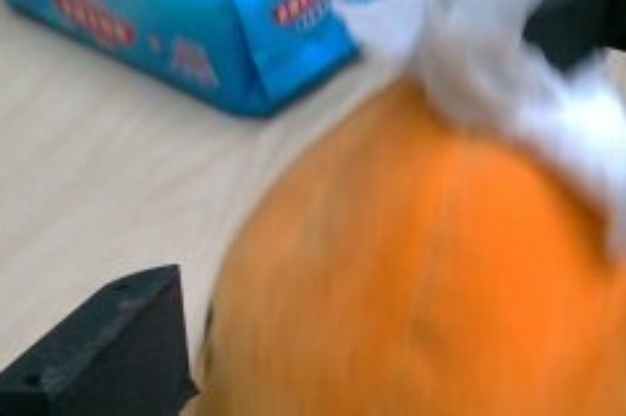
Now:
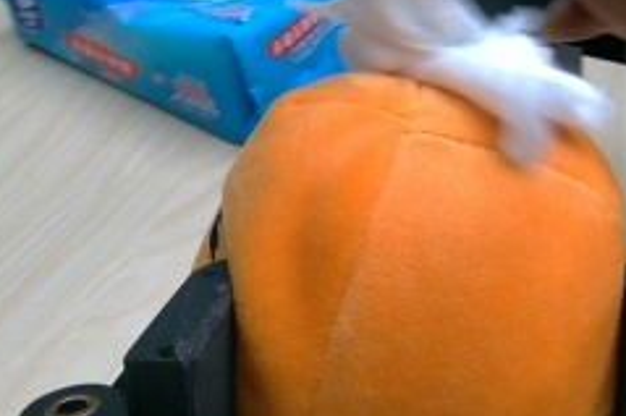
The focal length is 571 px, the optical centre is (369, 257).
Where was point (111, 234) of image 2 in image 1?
[100, 202]
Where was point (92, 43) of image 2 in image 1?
[85, 5]
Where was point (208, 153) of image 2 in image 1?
[206, 123]
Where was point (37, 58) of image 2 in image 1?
[26, 24]
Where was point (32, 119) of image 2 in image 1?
[18, 83]
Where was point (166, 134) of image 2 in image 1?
[161, 104]
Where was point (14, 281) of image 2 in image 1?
out of view
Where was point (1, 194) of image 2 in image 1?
out of view
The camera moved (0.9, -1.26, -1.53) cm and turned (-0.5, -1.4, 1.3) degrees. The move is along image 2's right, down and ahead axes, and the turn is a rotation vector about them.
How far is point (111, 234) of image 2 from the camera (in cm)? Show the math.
In image 1: (100, 202)
Lens distortion: small
Corrected for the turn = (100, 202) rotated by (0.5, 1.4, -1.3) degrees = (115, 204)
Parallax in y = 204 − 234 = -30 px
Pixels from centre = 204 − 257 = -53 px
Depth = (focal length × move down − pixels from centre × move ahead) ÷ parallax = (571 × (-1.26) − (-53) × (-1.53)) ÷ (-30) = (-719.46 − 81.09) ÷ (-30) = -800.55 ÷ (-30) = 26.7 cm
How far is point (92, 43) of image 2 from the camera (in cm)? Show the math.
In image 1: (85, 5)
Lens distortion: small
Corrected for the turn = (85, 5) rotated by (0.5, 1.4, -1.3) degrees = (96, 8)
Parallax in y = 8 − 43 = -35 px
Pixels from centre = 8 − 257 = -249 px
Depth = (focal length × move down − pixels from centre × move ahead) ÷ parallax = (571 × (-1.26) − (-249) × (-1.53)) ÷ (-35) = (-719.46 − 380.97) ÷ (-35) = -1100.43 ÷ (-35) = 31.4 cm
